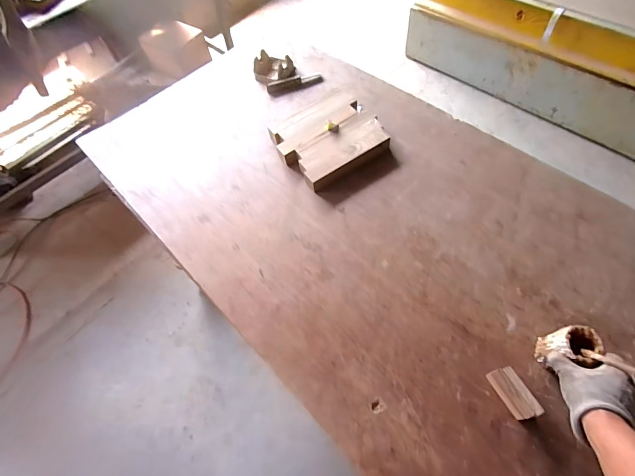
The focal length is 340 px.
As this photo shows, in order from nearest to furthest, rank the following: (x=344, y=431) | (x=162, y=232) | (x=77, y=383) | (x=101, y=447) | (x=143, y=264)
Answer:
(x=344, y=431)
(x=162, y=232)
(x=101, y=447)
(x=77, y=383)
(x=143, y=264)

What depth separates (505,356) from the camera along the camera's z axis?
2.117 ft

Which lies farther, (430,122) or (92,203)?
(92,203)

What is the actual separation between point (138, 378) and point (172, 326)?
233 millimetres

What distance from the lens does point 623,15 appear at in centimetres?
155.9

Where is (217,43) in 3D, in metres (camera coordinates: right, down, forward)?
(-0.667, -1.303, 2.254)

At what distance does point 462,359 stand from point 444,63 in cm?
199.2

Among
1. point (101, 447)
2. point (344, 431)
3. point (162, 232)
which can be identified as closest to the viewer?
point (344, 431)

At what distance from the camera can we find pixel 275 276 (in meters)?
0.771

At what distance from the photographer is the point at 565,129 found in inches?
71.35

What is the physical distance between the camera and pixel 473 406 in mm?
611

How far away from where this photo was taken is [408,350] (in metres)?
0.669

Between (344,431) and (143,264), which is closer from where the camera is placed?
(344,431)

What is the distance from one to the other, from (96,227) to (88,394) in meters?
0.794

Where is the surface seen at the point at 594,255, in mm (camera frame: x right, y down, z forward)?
(589, 36, 718)

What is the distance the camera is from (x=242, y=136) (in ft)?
3.348

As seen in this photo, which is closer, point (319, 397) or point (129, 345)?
point (319, 397)

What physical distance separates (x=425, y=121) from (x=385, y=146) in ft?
0.527

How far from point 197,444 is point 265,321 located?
2.908 feet

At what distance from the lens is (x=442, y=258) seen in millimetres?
763

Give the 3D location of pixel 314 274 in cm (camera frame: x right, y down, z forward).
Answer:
(-0.6, 8.3, 76.8)

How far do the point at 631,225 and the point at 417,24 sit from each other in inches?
69.79

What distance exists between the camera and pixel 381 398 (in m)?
0.625
